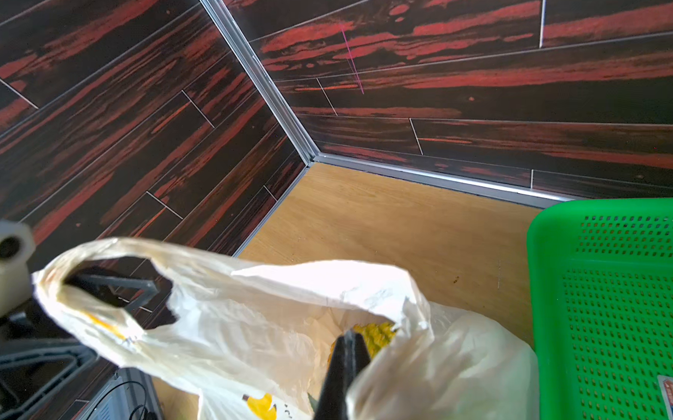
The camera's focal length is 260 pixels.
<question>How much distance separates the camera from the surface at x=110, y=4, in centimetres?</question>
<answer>53.7cm</answer>
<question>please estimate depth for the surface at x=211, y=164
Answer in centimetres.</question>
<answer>75.7cm</answer>
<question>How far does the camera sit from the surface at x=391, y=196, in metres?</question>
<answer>0.644m</answer>
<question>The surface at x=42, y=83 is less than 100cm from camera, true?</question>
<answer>yes</answer>
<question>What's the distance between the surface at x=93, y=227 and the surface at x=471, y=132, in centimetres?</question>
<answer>85.4cm</answer>
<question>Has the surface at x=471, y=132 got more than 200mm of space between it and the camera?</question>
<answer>yes</answer>
